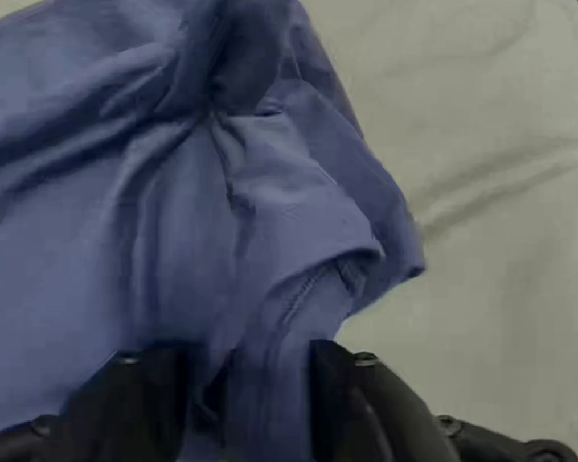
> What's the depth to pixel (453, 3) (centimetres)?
20.1 centimetres.
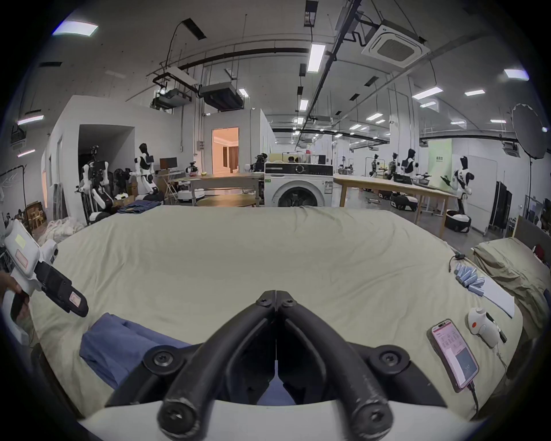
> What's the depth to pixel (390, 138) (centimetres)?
490.2 centimetres.
